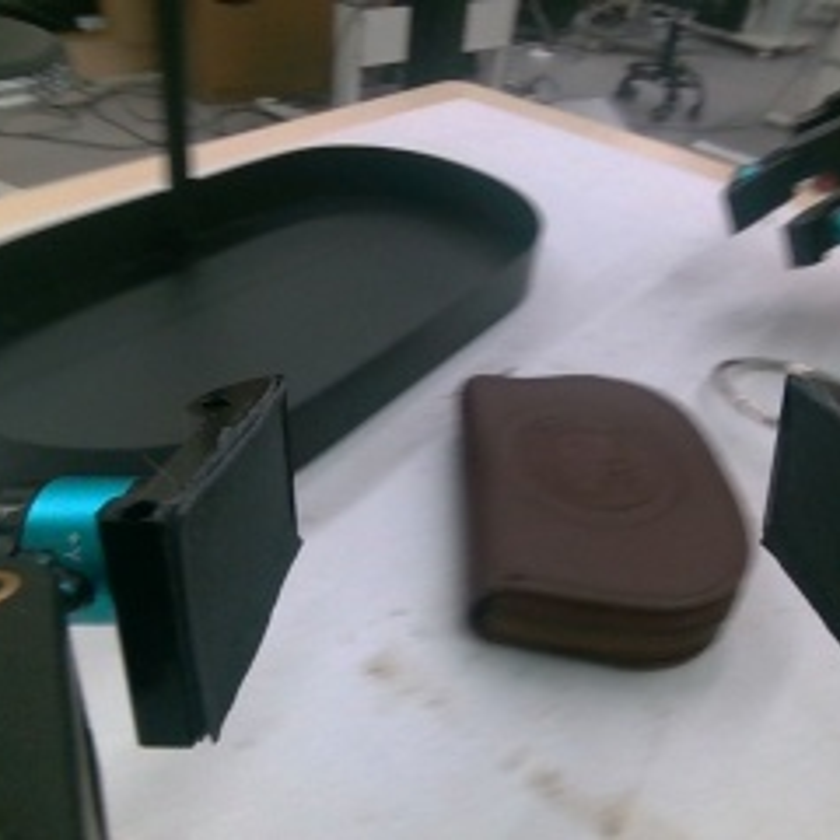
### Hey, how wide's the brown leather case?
82mm.

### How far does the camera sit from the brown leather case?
228mm.

